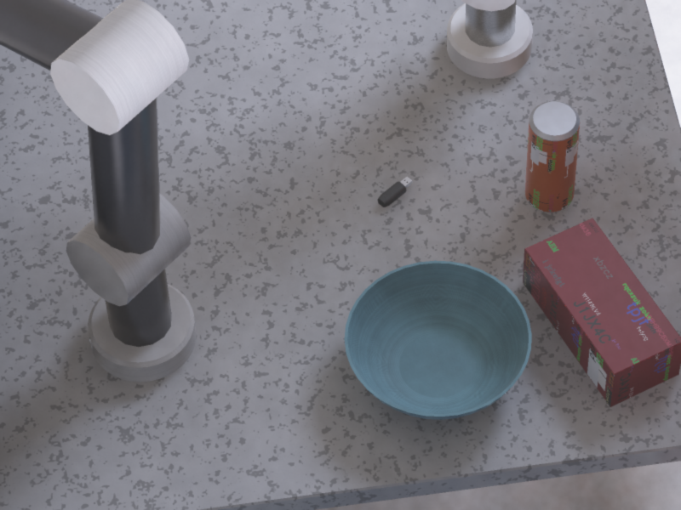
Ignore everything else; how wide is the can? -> 0.05m
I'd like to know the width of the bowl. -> 0.19m
